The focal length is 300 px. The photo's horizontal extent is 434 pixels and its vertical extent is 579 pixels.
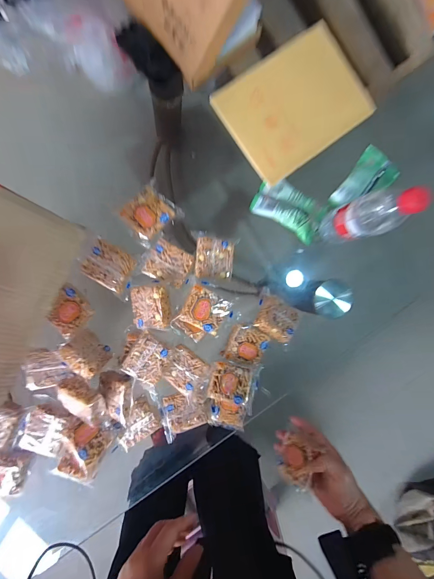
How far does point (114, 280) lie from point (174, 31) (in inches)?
15.65

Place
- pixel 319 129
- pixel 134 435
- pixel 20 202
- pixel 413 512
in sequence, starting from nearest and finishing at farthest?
pixel 20 202, pixel 134 435, pixel 319 129, pixel 413 512

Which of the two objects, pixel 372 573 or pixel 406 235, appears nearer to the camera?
pixel 372 573

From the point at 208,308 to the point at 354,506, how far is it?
35.3 cm

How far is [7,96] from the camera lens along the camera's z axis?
39.64 inches

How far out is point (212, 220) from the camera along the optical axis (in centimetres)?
104.0

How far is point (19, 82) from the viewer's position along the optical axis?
3.238ft

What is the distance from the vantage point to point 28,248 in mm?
340

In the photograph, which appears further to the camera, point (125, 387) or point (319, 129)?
point (319, 129)

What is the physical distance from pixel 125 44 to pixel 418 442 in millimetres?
1671

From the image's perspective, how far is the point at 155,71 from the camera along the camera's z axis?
0.50m

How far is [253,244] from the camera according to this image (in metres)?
1.04

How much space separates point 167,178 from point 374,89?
72.6 centimetres

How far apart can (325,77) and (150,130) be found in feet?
1.74

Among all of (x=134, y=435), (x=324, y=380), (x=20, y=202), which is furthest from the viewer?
(x=324, y=380)

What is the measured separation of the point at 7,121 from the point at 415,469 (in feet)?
6.89

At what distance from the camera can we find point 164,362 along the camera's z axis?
1.600ft

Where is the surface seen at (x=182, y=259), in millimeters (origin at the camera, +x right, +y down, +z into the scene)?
(-58, -50, 515)

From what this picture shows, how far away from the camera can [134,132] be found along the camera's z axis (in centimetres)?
93.0

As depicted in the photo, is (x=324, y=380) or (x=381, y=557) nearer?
(x=381, y=557)

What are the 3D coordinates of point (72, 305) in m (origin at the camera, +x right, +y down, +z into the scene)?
(-0.232, 0.026, 0.489)

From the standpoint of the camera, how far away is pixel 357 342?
140.8cm

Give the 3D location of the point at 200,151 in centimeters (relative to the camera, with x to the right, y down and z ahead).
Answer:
(-5.1, -42.6, 95.0)
